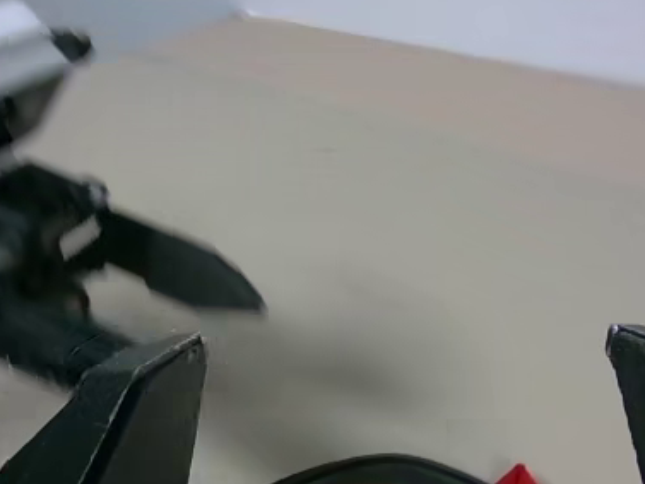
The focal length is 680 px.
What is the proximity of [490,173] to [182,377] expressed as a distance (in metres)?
0.414

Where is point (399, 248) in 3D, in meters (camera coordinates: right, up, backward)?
(0.046, -0.004, -0.404)

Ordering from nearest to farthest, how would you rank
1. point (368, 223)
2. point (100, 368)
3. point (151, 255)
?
point (100, 368)
point (151, 255)
point (368, 223)

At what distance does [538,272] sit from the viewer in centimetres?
37.4

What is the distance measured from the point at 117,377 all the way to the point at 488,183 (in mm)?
415

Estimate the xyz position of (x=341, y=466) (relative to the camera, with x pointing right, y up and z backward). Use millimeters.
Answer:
(7, -88, -262)

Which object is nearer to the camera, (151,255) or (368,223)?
(151,255)

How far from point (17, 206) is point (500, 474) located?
0.681 feet

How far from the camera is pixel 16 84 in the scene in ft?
0.630

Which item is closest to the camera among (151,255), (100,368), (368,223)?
(100,368)

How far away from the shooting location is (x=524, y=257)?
386mm

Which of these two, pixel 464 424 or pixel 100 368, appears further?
pixel 464 424

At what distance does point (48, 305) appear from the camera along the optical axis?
0.227m

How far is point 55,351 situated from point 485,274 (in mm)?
247

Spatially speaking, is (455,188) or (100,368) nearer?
(100,368)

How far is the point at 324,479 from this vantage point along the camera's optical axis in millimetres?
258

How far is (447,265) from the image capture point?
0.385 metres

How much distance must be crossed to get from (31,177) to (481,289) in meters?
0.233

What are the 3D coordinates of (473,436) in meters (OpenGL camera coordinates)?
(0.065, -0.084, -0.284)

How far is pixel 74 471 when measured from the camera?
0.063 metres

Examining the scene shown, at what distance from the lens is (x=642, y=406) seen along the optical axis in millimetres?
91

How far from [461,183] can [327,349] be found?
187mm

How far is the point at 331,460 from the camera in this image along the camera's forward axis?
27.9 centimetres
